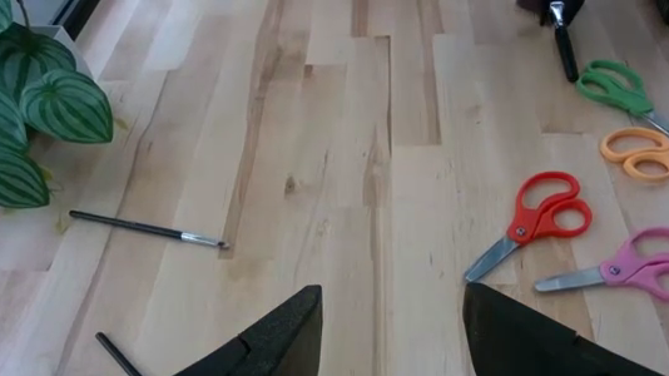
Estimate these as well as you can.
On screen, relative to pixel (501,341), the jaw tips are higher.
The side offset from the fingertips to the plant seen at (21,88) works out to 268 millimetres left.
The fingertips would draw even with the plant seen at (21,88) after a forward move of 228 millimetres.
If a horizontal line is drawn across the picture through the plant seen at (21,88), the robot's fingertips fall below it.
